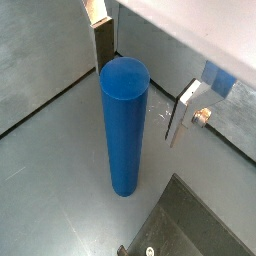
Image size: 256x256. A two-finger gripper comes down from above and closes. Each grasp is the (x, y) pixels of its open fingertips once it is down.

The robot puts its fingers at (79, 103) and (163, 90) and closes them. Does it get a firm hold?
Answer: Yes

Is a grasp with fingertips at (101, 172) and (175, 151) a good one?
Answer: No

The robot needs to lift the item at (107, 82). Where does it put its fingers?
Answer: [[91, 105], [150, 89]]

